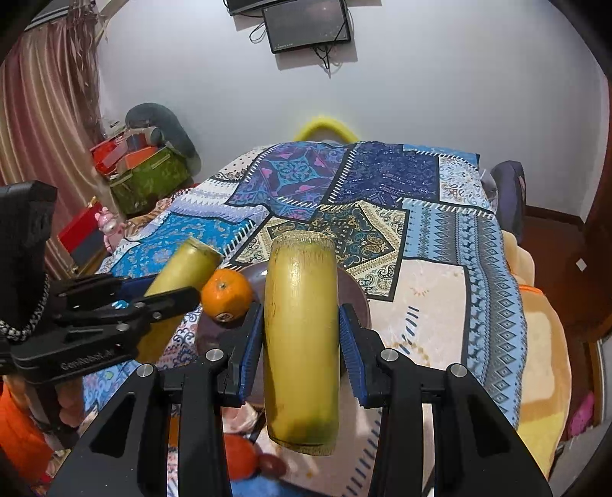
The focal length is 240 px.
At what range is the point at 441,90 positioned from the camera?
794mm

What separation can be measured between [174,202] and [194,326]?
358 mm

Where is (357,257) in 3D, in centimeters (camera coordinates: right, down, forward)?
(7.9, 0.6, 31.3)

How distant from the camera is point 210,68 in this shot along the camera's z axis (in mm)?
982

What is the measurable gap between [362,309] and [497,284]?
0.184 meters

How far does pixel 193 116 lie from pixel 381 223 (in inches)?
57.28

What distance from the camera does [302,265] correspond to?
0.367 ft

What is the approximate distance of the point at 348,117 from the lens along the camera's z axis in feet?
3.483

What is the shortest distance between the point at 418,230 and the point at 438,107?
3.332ft

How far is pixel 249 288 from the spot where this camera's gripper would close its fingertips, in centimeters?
14.4

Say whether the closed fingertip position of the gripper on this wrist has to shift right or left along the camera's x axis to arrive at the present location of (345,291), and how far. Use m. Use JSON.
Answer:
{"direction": "right", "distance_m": 0.050}

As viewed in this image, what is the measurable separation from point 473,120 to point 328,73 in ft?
2.594

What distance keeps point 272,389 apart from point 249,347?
28mm

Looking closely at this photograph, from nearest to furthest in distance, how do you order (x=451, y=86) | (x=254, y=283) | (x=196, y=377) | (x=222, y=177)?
(x=196, y=377) → (x=254, y=283) → (x=222, y=177) → (x=451, y=86)

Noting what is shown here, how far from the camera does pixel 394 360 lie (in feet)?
0.232

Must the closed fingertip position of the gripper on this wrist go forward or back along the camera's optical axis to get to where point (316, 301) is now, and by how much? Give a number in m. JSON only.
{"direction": "back", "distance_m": 0.024}

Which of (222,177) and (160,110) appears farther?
(160,110)

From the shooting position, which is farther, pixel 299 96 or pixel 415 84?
pixel 299 96

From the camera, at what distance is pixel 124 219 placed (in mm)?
1346

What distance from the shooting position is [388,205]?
37.4cm

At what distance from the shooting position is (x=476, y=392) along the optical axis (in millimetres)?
49

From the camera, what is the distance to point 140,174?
112.9 cm

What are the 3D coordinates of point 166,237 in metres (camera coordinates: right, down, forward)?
(-0.246, -0.029, 0.390)

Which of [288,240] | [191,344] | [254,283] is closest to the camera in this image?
[288,240]

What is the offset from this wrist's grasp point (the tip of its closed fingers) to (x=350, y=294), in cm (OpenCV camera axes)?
(5.4, 0.8, 12.2)

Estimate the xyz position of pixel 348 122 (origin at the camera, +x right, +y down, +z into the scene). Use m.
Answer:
(0.258, -0.685, 1.084)

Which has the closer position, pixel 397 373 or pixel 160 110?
pixel 397 373
